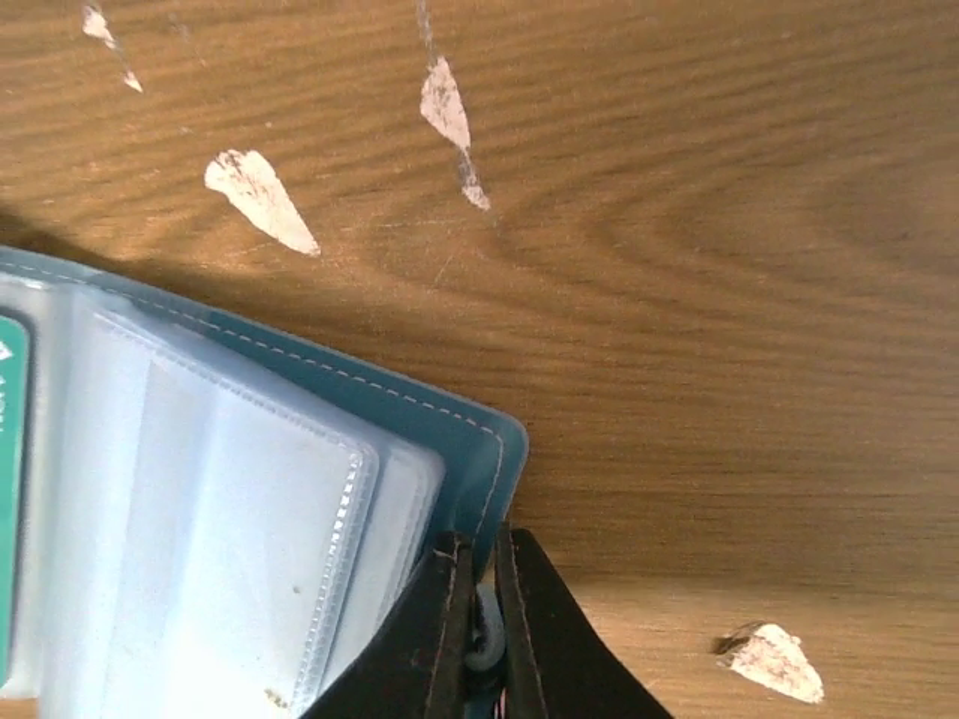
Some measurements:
**How far must the fingertips go to be at the teal card? [inches]**
3.3 inches

